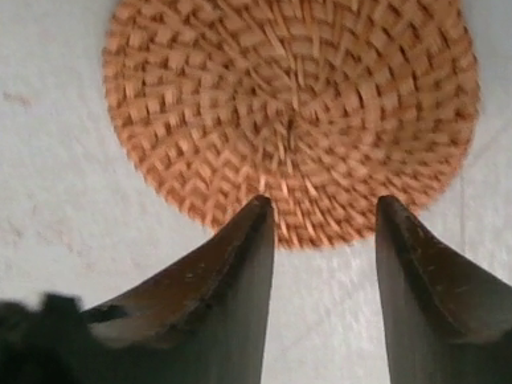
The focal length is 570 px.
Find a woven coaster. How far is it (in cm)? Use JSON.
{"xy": [290, 78], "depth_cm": 14.5}
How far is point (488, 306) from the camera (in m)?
0.078
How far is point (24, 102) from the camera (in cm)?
15.6
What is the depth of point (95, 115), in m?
0.158
